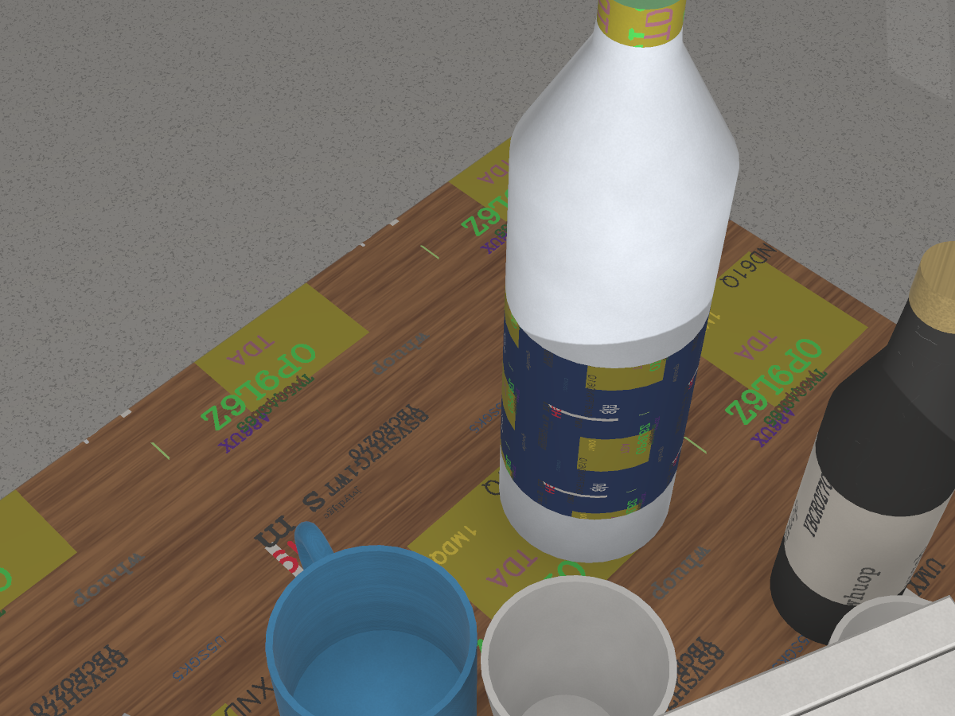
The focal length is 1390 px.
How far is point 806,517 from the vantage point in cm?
61.1

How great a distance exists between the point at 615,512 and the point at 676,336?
4.84 inches

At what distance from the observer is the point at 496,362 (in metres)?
0.767

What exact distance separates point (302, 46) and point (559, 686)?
1446 mm

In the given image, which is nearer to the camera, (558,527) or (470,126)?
(558,527)

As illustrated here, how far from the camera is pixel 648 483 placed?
2.118 ft

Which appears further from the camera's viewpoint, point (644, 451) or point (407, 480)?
point (407, 480)

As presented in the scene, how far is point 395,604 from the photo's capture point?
0.639m

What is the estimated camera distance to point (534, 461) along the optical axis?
63.9cm

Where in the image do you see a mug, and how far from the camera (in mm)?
[371,635], 658 mm

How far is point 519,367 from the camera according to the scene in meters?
0.601

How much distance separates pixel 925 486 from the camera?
554mm

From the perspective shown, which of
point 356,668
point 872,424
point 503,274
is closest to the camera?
point 872,424

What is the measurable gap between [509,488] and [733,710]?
1.050 feet

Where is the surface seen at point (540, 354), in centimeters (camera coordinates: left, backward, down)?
(-2.6, -57.8, -0.1)

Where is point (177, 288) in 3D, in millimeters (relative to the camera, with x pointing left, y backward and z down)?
(355, -1649, -82)

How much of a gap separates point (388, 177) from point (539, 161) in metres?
1.272

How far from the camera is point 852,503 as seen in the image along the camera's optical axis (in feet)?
1.885
